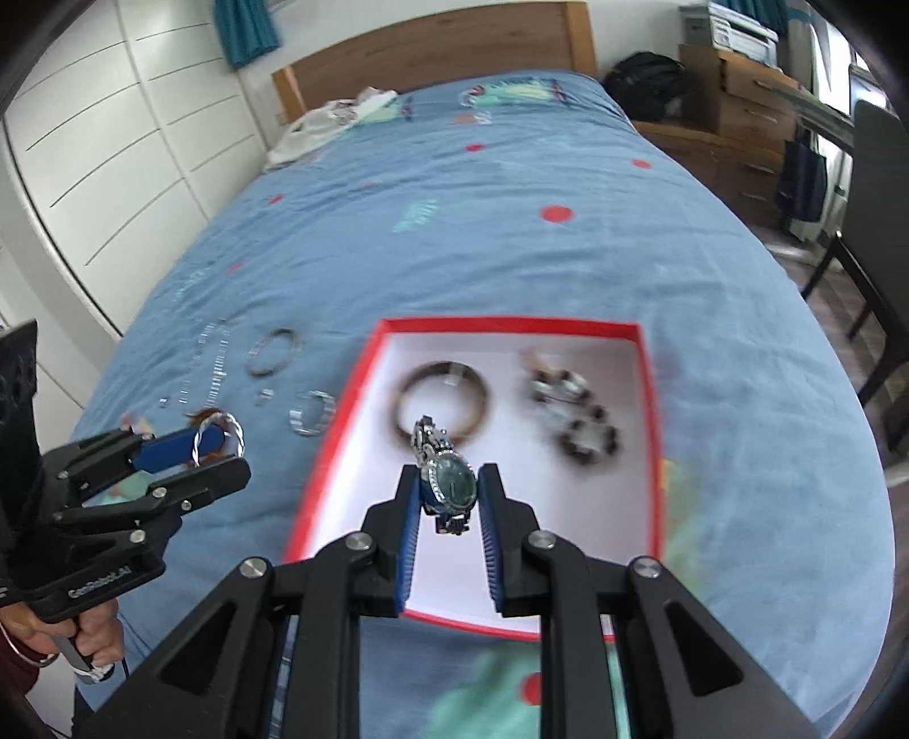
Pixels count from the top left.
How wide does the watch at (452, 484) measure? Maybe 1.8 centimeters.
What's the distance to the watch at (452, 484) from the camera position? Maybe 11.4 centimeters.
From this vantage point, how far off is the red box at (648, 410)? Looks like 19.0 centimeters.
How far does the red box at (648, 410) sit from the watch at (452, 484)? approx 14.4 centimeters
